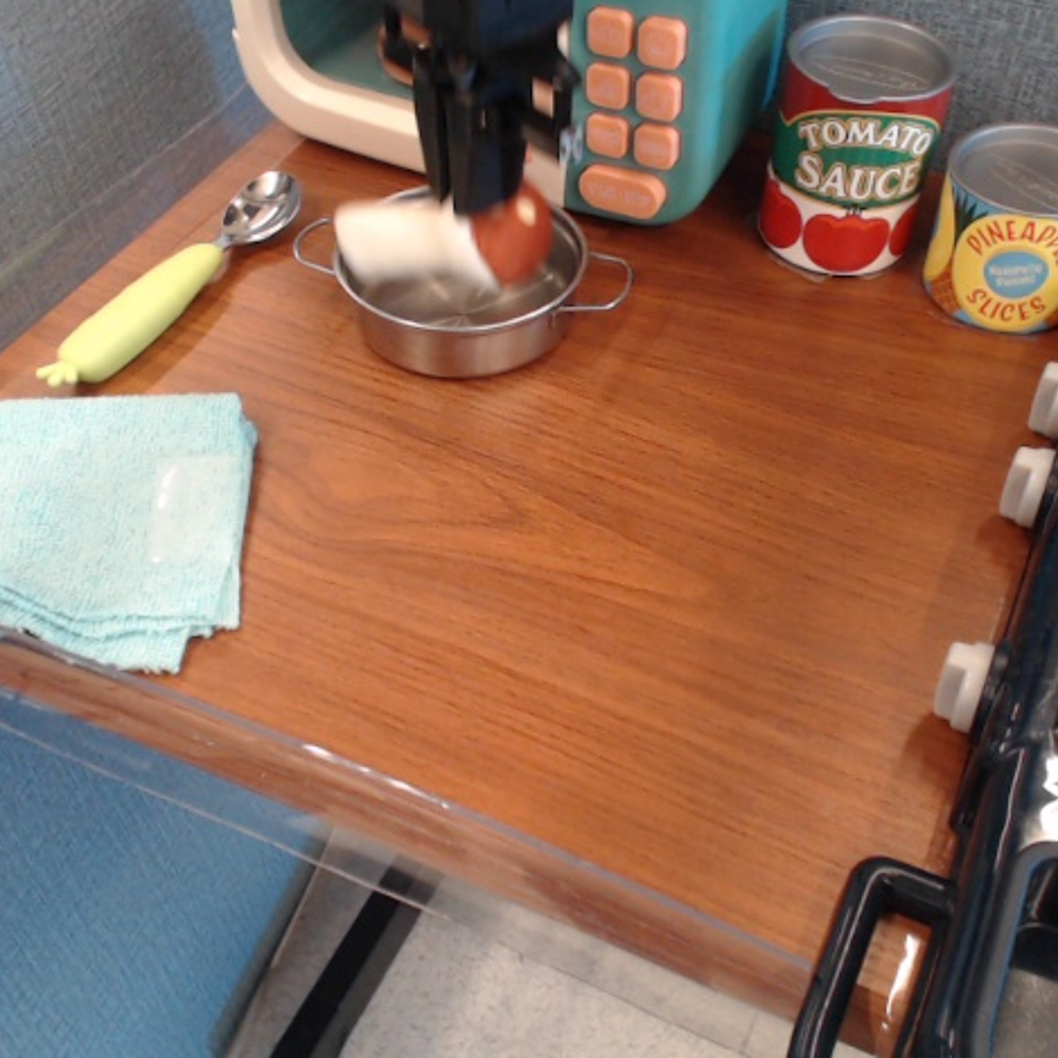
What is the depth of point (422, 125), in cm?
49.2
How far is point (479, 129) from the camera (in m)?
0.469
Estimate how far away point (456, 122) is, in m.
0.476
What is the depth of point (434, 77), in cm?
47.8
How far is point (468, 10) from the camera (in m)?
0.447
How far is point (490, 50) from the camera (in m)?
0.455
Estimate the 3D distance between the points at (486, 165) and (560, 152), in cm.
3.6
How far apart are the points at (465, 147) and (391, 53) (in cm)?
5.6
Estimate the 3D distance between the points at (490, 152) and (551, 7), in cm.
5.2
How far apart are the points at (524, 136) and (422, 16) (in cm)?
5.6
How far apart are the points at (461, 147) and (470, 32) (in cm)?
4.2
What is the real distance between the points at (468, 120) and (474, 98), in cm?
0.9
